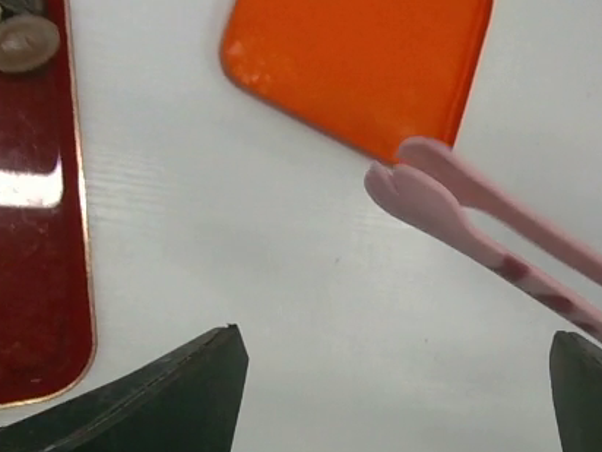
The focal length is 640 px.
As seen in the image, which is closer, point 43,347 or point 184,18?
point 43,347

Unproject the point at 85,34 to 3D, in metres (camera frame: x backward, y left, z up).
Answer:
(-0.395, 0.119, 0.108)

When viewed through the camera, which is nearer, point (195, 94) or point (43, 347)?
point (43, 347)

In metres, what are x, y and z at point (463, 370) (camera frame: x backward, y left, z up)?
(-0.492, -0.131, -0.117)

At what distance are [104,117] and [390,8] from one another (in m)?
0.221

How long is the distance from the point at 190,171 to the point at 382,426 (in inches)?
8.84

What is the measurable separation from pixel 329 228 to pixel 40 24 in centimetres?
20.5

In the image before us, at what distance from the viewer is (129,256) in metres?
0.396

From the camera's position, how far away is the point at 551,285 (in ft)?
0.752

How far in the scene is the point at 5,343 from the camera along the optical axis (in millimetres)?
366

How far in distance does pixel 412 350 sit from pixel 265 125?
19.6 cm

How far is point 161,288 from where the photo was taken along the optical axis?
15.83 inches

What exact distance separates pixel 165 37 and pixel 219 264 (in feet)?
0.464

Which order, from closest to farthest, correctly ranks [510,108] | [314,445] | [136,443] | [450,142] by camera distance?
1. [136,443]
2. [314,445]
3. [450,142]
4. [510,108]

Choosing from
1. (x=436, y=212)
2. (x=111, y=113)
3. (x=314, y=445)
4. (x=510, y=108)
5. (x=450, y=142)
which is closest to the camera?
(x=436, y=212)

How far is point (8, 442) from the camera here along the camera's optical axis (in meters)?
0.088

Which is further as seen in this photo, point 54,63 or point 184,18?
point 184,18

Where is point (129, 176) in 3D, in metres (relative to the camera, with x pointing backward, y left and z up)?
(-0.400, 0.098, 0.028)

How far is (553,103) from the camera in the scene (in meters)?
0.551

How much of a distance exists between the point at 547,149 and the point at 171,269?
1.118ft

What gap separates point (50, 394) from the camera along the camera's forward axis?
363mm

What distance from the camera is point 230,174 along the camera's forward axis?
42.5 cm

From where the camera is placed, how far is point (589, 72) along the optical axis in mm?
573
